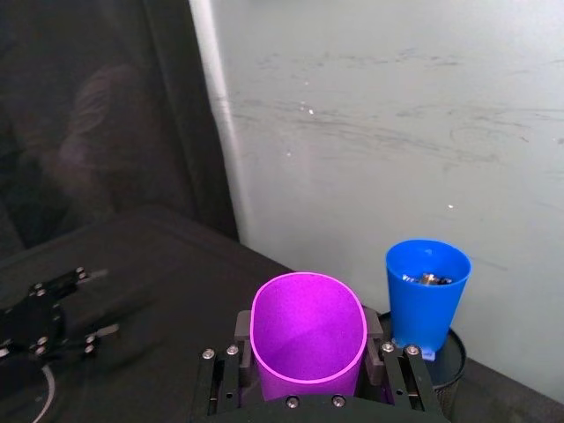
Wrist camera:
**I need to know: is the spot at pixel (244,125) over 1.2 meters from the camera? (Y/N)**
N

**camera to the blue cup near (427,292) distance pls**
Its depth is about 0.25 meters.

**Please report how much more distance separates the camera from the spot at pixel (172,192) than from the spot at pixel (415,123).**
The spot at pixel (172,192) is farther by 0.29 meters.

